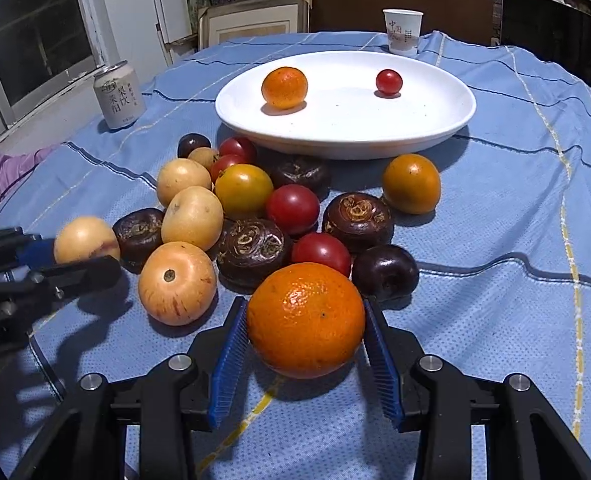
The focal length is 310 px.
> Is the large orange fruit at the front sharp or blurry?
Sharp
> Which one is closer up, the paper cup at (402, 31) or the blue checked cloth at (556, 235)?
The blue checked cloth.
> I'd like the distance from the camera to the cherry tomato at (389, 82).
0.289 m.
> Estimate the distance between the camera and the drink can at (117, 96).
0.336 m.
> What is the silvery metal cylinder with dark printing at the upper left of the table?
Can
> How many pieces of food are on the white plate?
Two
